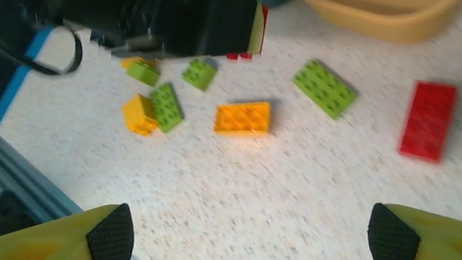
Work out how long the loose red oblong brick at pixel (429, 120) is. I need it in millimetres. Leave out the unit. -> 65
i need the depth for the loose red oblong brick at pixel (429, 120)
I need it in millimetres. Leave out the unit. -> 261
